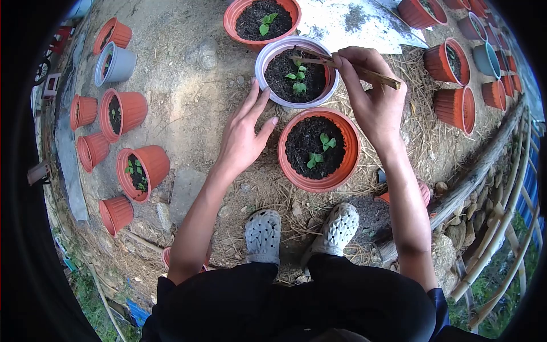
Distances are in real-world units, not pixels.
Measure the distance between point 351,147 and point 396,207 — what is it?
0.169 meters

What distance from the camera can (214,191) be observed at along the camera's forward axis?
29.2cm

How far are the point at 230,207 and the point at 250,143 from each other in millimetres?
302

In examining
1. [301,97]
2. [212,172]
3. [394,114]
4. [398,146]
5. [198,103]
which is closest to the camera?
[394,114]

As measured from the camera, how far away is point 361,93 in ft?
0.595

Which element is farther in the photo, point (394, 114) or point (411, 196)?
point (411, 196)

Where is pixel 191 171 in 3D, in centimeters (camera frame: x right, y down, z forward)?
(-28.0, -1.4, 48.8)

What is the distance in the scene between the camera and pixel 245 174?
1.666 ft

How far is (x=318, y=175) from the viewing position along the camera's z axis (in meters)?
0.404

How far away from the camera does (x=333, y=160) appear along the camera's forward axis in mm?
401

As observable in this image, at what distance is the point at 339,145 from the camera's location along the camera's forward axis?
1.308 feet

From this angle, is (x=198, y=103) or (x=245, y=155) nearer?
(x=245, y=155)

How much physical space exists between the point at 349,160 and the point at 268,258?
34.9 cm

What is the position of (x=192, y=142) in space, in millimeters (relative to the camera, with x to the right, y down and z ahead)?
(-278, -103, 485)

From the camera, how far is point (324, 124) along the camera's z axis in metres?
0.376

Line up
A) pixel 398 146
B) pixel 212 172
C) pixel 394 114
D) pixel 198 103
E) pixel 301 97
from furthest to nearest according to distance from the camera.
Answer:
pixel 198 103
pixel 301 97
pixel 212 172
pixel 398 146
pixel 394 114

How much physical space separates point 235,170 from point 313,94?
0.241 meters

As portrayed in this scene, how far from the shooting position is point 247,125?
0.292 m

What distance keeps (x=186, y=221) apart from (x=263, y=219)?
0.242 metres

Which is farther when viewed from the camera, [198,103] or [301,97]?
[198,103]

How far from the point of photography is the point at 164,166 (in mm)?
453

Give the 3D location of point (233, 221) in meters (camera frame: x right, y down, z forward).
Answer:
(-0.164, 0.152, 0.552)

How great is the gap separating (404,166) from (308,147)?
220mm
